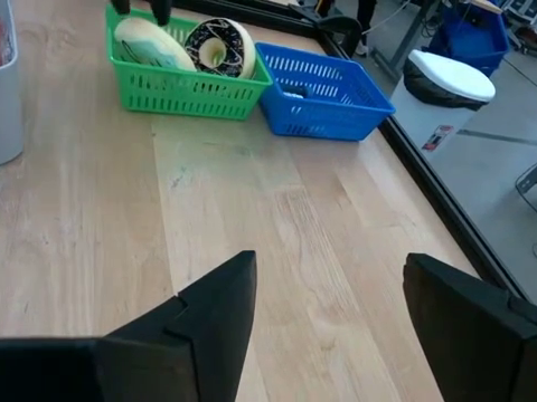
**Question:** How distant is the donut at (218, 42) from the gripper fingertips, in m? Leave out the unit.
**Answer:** 0.338

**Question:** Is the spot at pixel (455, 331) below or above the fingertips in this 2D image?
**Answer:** below

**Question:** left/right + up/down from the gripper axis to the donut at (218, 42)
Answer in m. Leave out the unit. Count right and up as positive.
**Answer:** -0.090, 0.081

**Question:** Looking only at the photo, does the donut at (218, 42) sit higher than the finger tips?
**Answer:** yes

